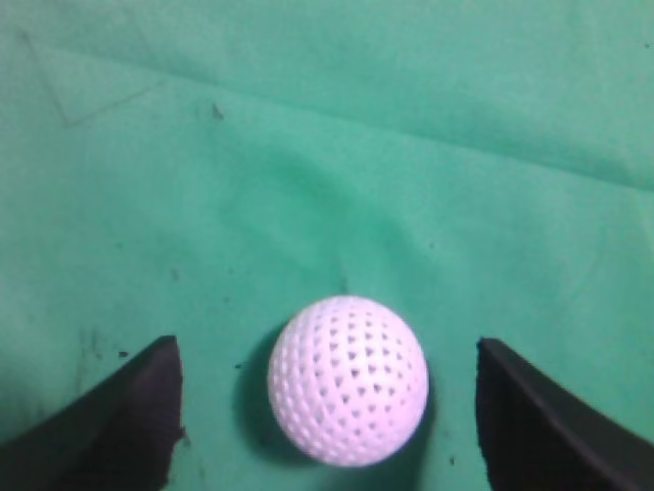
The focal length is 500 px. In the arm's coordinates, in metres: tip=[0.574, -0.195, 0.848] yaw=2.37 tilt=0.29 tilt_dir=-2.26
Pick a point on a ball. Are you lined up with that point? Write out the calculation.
Ball: at (347, 382)
Going straight down, the gripper lands at: (324, 332)
Error right in the picture ≈ 0.006 m
Error up in the picture ≈ -0.009 m
Picture right, in the arm's axes = (cos(yaw), sin(yaw)) = (cos(2.37), sin(2.37)) = (-0.717, 0.697)
Picture up, in the arm's axes = (-sin(yaw), cos(yaw)) = (-0.697, -0.717)
Move = error right * picture right + error up * picture up = 0.006 * (-0.717, 0.697) + (-0.009) * (-0.697, -0.717) = (0.002, 0.011) m
Target = tip + move = (0.574, -0.195) + (0.002, 0.011) = (0.576, -0.184) m
Distance to move = sqrt(0.002^2 + 0.011^2) = 0.011 m
Lined up (within 0.02 m)? 0.011 < 0.02, so yes
